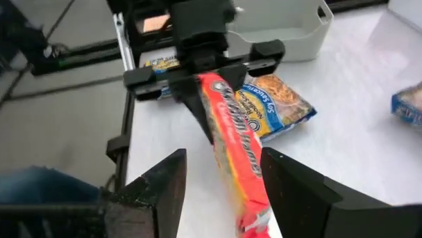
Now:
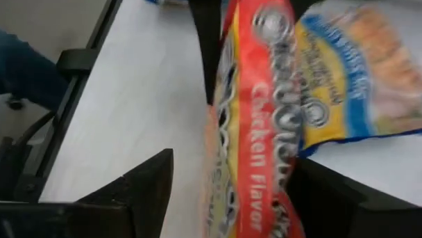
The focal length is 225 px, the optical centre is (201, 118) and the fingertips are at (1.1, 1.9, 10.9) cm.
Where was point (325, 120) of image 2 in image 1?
[258, 127]
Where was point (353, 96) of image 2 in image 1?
[268, 112]
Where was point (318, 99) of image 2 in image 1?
[252, 119]
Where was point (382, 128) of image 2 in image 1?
[285, 122]
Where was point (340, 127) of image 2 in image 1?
[266, 127]
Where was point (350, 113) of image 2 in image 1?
[269, 120]
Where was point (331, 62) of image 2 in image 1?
[253, 100]
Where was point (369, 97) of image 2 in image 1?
[275, 111]
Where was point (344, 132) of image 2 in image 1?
[269, 129]
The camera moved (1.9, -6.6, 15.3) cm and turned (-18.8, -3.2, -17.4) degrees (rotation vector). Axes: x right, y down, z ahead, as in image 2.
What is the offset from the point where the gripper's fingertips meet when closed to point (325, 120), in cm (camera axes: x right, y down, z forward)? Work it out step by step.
In image 1: (258, 127)
Lens distortion: small
Without the rotation = (258, 127) rotated by (18.8, 3.2, 17.4) degrees = (279, 72)
Parallax in y = 72 - 120 = -48 px
Pixels from centre = 72 - 118 = -46 px
Depth = (focal length * move down - pixels from centre * move ahead) / parallax = (225 * (-6.6) - (-46) * 15.3) / (-48) = (-1485 - (-703.8)) / (-48) = -781.2 / (-48) = 16.3 cm
Right of the camera = (x - centre x) * depth / focal length = (325 - 201) * 16.3 / 225 = 9.0 cm
Down from the camera = (y - centre y) * depth / focal length = (120 - 118) * 16.3 / 225 = 0.1 cm
Offset = (right, down, depth) - fingertips = (9.0, 0.1, 16.3) - (1.1, 1.9, 10.9) = (7.9, -1.8, 5.4) cm
Between the fingers? no
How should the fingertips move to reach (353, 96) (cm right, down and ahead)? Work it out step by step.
In image 1: (268, 112)
Lens distortion: small
Without the rotation = (268, 112) rotated by (18.8, 3.2, 17.4) degrees = (296, 60)
Parallax in x = 296 - 353 = -57 px
Pixels from centre = 296 - 201 = 95 px
Depth = (focal length * move right - pixels from centre * move ahead) / parallax = (225 * 1.9 - 95 * 15.3) / (-57) = (427.5 - 1453.5) / (-57) = -1026 / (-57) = 18.0 cm
Right of the camera = (x - centre x) * depth / focal length = (353 - 201) * 18.0 / 225 = 12.2 cm
Down from the camera = (y - centre y) * depth / focal length = (96 - 118) * 18.0 / 225 = -1.8 cm
Offset = (right, down, depth) - fingertips = (12.2, -1.8, 18.0) - (1.1, 1.9, 10.9) = (11.1, -3.7, 7.1) cm
Between the fingers? no
